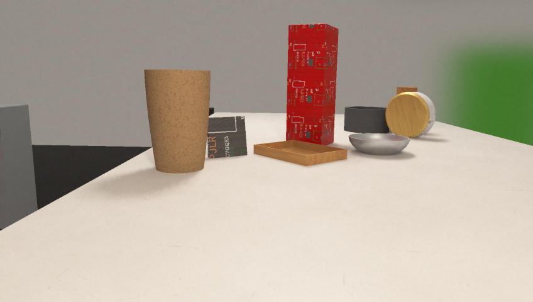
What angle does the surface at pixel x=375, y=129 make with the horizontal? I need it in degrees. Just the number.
90

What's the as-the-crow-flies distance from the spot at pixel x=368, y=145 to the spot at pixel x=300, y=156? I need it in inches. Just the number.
4.6

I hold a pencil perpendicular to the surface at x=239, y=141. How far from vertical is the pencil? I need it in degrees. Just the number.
80

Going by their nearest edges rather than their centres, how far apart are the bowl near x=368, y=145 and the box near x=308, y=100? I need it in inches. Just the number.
1.6

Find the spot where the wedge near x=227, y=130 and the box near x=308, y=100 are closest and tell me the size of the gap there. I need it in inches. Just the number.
4.0

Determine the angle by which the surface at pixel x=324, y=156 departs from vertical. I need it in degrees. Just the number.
1

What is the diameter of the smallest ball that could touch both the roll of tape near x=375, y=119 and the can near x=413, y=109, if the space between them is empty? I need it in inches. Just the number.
0.9

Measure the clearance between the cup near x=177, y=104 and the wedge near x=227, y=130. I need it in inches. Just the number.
1.4

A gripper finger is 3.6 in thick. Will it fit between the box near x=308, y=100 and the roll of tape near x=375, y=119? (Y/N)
Y.

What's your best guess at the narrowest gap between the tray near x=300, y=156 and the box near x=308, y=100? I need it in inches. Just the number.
0.8

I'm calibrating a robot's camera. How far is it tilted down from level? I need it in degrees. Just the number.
10

